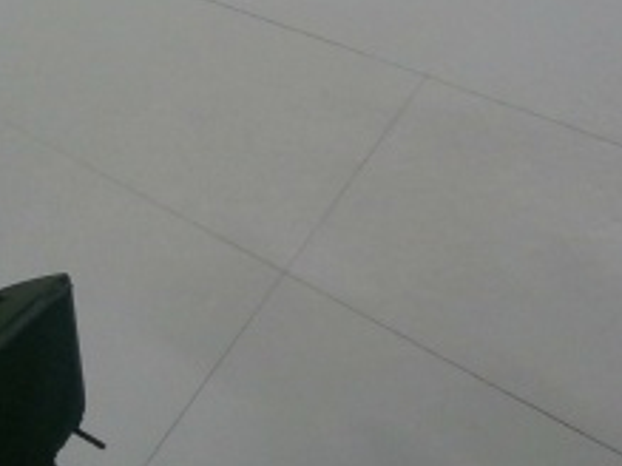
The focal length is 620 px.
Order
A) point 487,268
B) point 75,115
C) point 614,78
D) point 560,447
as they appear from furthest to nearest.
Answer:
point 75,115 → point 614,78 → point 487,268 → point 560,447

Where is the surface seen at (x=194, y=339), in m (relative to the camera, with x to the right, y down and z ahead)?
(-0.037, 0.034, 0.194)

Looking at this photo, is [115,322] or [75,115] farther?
[75,115]

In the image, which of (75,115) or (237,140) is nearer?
(237,140)

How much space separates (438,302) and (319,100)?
92 millimetres

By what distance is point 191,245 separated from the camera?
0.212 metres

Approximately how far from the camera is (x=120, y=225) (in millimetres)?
221

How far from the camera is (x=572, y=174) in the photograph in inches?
7.91

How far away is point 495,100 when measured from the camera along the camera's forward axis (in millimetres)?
221

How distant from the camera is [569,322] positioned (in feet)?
0.579

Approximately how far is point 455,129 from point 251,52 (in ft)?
0.296

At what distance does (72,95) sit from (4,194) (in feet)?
0.166

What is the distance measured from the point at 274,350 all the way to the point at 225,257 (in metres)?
0.038

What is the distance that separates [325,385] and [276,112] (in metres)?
0.107

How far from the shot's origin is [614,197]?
0.637 ft

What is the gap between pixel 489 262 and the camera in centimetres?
19.0

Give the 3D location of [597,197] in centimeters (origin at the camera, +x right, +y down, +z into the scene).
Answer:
(9.1, -1.1, 19.5)

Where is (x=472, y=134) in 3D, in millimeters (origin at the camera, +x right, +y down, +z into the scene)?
(56, -34, 215)

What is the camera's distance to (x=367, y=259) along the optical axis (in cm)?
19.8

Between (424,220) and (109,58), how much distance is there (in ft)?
0.507

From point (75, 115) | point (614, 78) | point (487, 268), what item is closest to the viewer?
point (487, 268)

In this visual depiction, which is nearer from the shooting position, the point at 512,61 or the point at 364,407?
the point at 364,407

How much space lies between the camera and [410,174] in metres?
0.212
